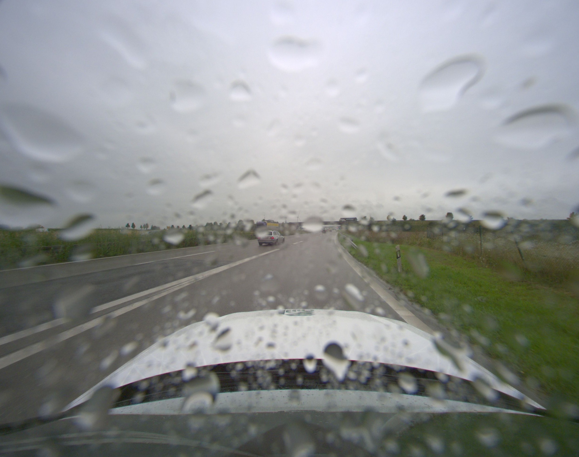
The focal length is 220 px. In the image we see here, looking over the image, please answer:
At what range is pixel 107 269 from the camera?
26.5ft

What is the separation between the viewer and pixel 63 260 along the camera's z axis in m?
10.2

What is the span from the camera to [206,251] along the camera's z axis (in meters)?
14.7

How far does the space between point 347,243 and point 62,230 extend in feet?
66.3

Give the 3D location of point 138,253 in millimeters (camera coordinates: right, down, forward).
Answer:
(-9918, 1645, 13828)

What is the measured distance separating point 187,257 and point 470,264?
1370 centimetres

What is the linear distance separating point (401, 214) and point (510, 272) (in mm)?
4606

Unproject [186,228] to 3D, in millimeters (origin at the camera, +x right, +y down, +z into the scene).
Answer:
(-10476, 98, 21185)

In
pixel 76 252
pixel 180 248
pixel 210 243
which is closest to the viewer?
pixel 76 252

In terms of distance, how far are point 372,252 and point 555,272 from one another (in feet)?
27.2

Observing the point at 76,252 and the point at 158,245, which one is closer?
the point at 76,252

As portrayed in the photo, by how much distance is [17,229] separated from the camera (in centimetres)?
1010

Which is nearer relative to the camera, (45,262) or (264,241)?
(45,262)

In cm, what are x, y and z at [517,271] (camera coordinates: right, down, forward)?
(778, 152, 753)

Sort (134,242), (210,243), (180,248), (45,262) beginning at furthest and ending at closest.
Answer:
1. (210,243)
2. (180,248)
3. (134,242)
4. (45,262)

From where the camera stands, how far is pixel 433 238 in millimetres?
20062

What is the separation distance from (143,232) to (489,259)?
20827 mm

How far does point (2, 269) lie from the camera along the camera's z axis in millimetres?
8268

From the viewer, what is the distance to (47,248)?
9824 millimetres

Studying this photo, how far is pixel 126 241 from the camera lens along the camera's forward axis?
13432 millimetres

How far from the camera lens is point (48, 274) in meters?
7.19

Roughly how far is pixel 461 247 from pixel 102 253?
20892 millimetres

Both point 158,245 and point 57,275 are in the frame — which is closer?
point 57,275
